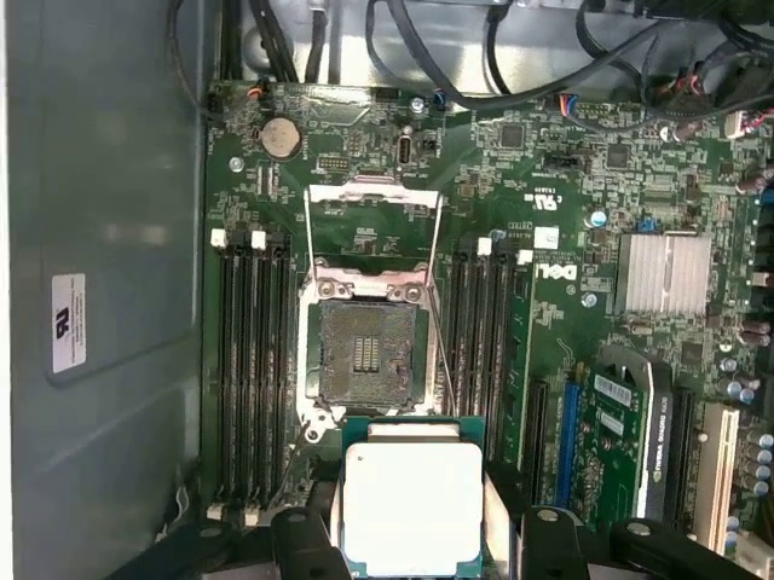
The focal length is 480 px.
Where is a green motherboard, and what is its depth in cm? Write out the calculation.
Location: (520, 226)
Edges: (203, 294), (746, 320)
Apparent size = sqrt((746 - 203)**2 + (320 - 294)**2) = 544 px
Actual size ~ 30.2 cm
Depth = focal length * actual size / apparent size = 480 * 30.2 / 544 = 26.6 cm
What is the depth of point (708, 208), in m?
0.260
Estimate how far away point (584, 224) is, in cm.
26.1
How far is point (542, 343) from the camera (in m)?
0.266
